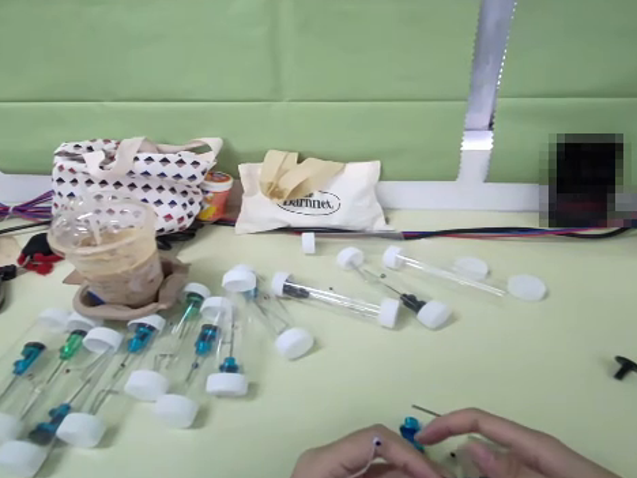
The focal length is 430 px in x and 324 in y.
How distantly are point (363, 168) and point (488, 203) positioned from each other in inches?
7.36

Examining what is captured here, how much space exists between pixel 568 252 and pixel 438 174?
0.19 meters

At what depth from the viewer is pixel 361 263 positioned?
56.5 cm

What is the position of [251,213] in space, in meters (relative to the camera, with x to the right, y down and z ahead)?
(-0.095, -0.047, 0.615)

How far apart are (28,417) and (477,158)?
23.67 inches

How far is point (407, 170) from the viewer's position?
60.3 cm

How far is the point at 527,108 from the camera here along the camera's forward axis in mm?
532

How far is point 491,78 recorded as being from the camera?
21.61 inches

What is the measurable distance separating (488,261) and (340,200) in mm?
199

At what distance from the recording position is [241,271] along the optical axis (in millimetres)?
489

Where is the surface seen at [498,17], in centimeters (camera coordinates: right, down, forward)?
(22.6, -35.6, 47.9)

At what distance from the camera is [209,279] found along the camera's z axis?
0.53m

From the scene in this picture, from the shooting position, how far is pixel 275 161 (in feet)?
1.84

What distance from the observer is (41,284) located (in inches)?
22.07

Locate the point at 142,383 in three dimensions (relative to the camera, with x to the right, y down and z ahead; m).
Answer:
(-0.153, 0.157, 0.418)

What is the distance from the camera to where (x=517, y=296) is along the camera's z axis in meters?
0.53

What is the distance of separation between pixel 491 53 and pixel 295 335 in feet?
1.65
